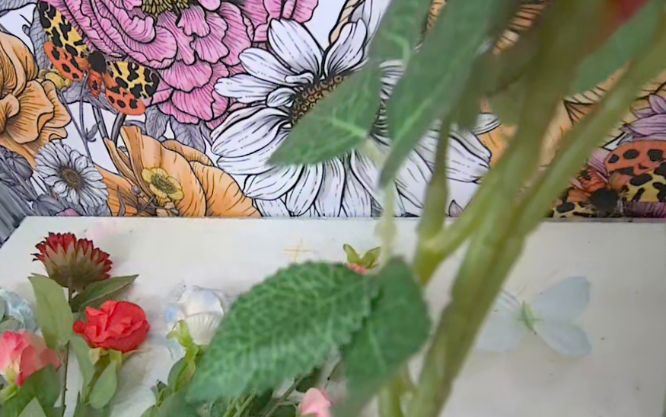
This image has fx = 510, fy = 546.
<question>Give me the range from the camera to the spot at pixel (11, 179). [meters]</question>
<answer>about 0.780m</answer>
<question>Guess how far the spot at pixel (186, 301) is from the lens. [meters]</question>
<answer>about 0.511m</answer>
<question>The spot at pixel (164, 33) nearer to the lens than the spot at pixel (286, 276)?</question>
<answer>no</answer>
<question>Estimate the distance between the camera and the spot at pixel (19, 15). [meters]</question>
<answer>about 0.571m</answer>
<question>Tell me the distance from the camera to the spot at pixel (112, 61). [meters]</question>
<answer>about 0.586m</answer>
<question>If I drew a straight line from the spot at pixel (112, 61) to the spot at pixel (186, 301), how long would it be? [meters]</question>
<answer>about 0.284m</answer>
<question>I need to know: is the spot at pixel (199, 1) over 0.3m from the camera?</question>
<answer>yes</answer>
